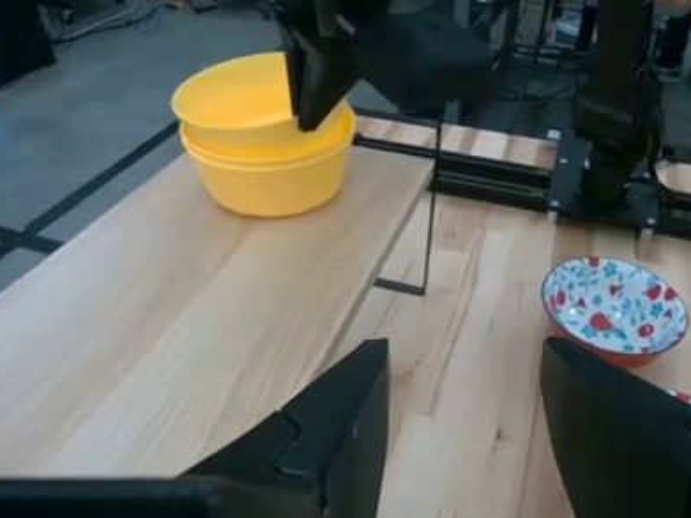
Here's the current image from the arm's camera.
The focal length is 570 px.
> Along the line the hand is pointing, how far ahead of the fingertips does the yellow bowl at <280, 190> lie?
27.4 cm.
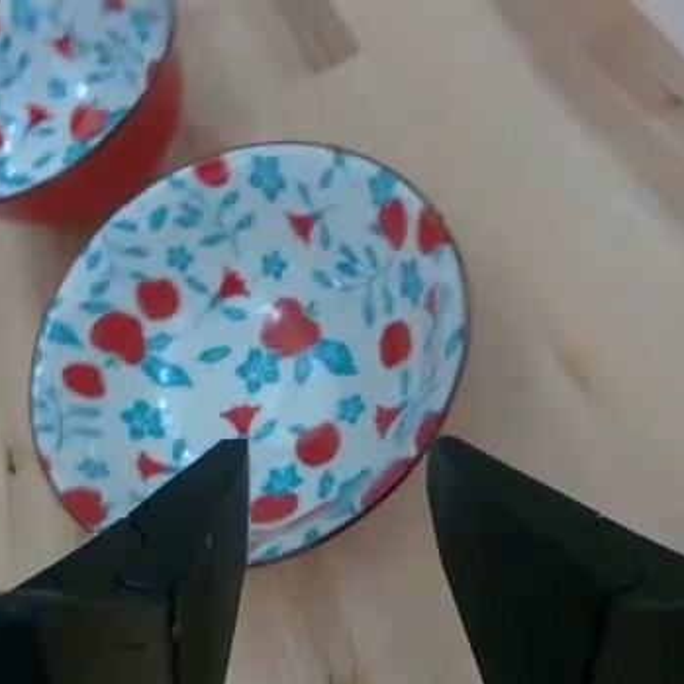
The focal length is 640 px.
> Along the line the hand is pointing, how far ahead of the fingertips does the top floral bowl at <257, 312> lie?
10.9 cm.
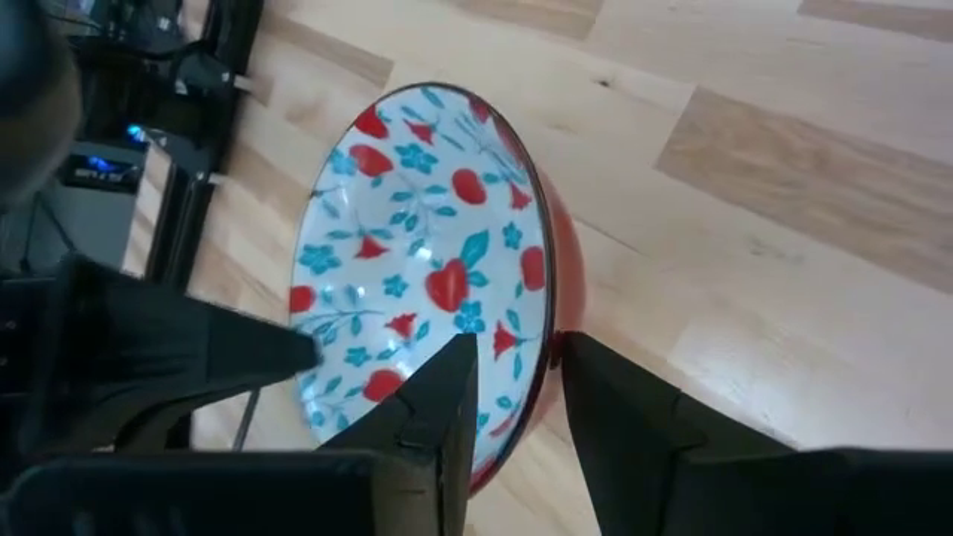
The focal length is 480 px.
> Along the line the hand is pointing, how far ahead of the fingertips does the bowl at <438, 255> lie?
7.2 cm.
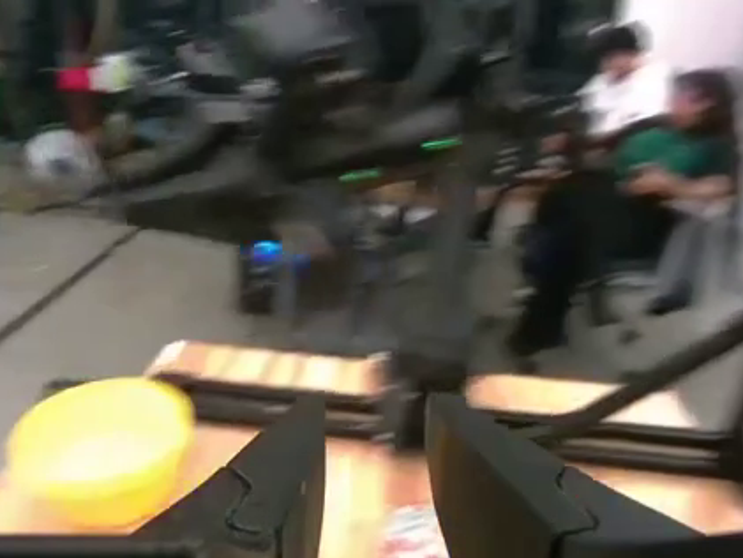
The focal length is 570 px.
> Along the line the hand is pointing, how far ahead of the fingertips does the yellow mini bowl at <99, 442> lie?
25.0 cm.
